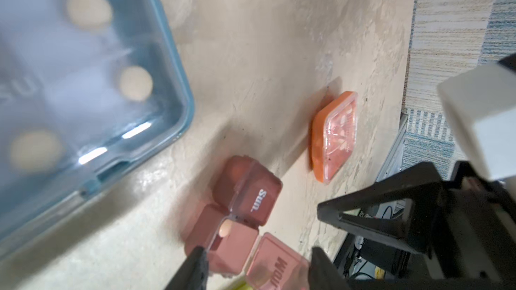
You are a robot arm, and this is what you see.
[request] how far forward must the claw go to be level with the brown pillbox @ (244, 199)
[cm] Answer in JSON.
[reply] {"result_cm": 3.2}
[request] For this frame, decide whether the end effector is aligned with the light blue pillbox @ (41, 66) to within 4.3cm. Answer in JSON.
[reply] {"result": false}
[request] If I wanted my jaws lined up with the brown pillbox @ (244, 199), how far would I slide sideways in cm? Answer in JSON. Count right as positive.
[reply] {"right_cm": -0.9}
